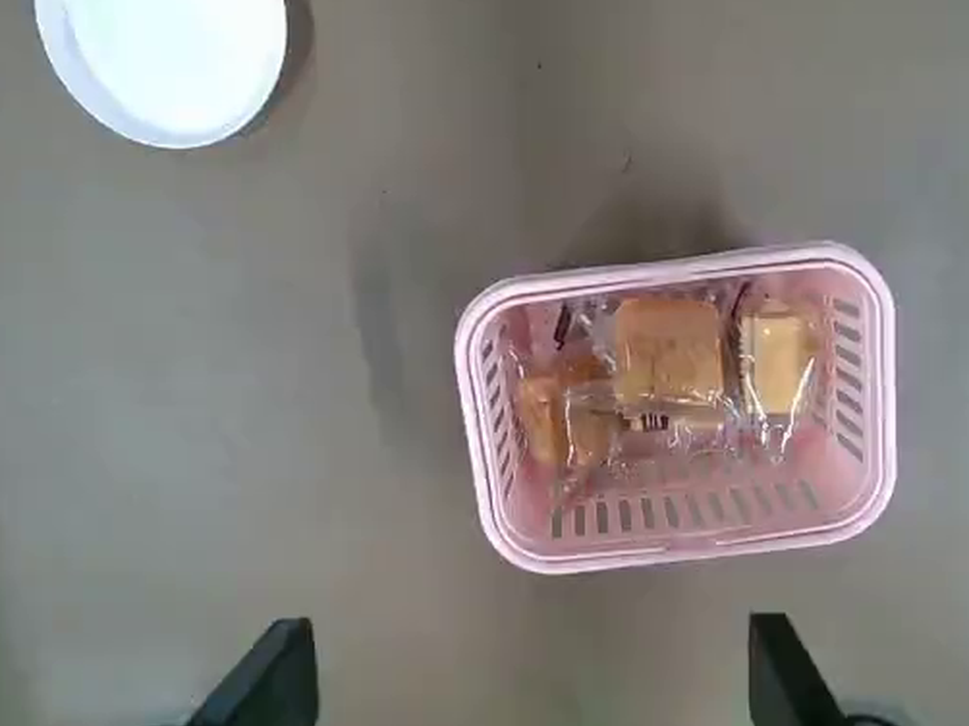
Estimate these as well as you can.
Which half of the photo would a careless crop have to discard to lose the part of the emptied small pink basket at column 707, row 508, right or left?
right
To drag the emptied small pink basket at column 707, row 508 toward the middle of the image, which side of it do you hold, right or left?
left
